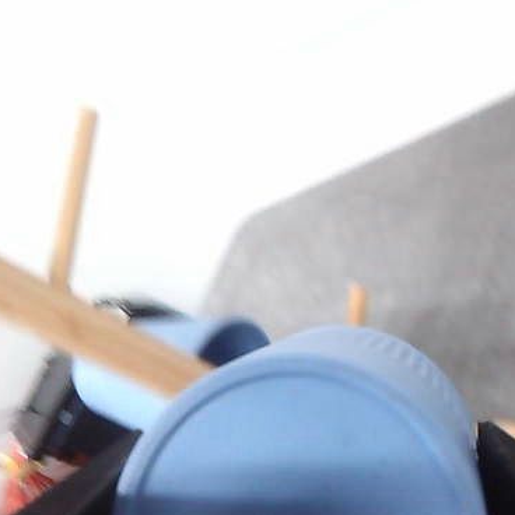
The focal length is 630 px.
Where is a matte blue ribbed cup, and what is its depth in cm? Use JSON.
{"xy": [300, 496], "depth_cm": 9.2}
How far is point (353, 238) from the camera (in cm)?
76.1
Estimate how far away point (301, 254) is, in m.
0.856
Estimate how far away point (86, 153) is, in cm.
30.4
